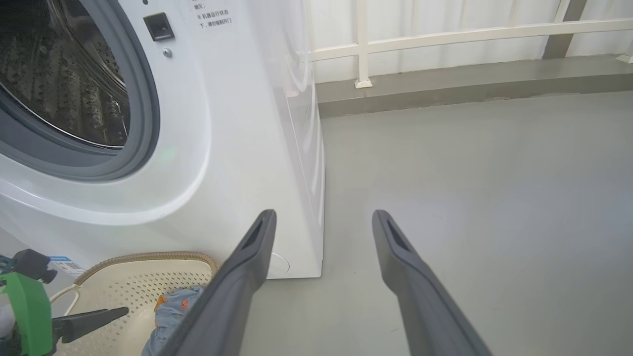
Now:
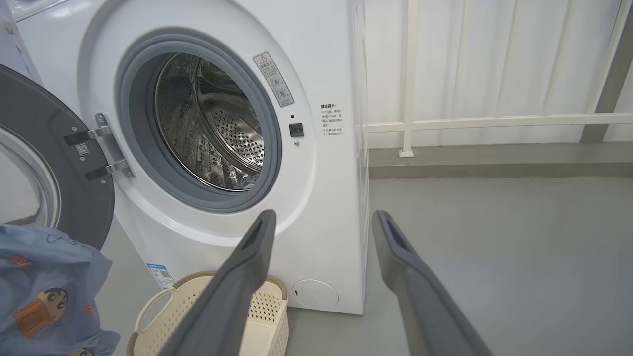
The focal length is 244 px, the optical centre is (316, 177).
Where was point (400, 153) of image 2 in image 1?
[357, 84]
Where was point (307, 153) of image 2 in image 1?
[188, 67]
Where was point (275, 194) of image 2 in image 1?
[169, 141]
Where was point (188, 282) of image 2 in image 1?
[93, 275]
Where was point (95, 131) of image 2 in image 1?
out of view
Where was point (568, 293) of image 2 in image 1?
[541, 219]
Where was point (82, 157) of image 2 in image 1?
out of view
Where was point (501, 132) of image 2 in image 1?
[464, 51]
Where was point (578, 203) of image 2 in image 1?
[544, 122]
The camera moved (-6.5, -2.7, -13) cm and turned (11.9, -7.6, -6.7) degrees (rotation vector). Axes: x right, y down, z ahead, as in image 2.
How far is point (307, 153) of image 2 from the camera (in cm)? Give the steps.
Same point in image 1: (188, 67)
Lens distortion: small
Without the rotation = (188, 67) rotated by (-11.9, 7.6, 6.7) degrees = (243, 117)
Parallax in x = 243 − 307 = -64 px
Pixels from centre = 243 − 316 = -73 px
Depth = (focal length × move right − pixels from centre × move ahead) ÷ parallax = (244 × (-6.5) − (-73) × (-13)) ÷ (-64) = (-1586 − 949) ÷ (-64) = -2535 ÷ (-64) = 39.6 cm
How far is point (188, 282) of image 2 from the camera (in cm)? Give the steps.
Same point in image 1: (93, 275)
Lens distortion: too large to triangulate
Estimated depth ≈ 55.6 cm
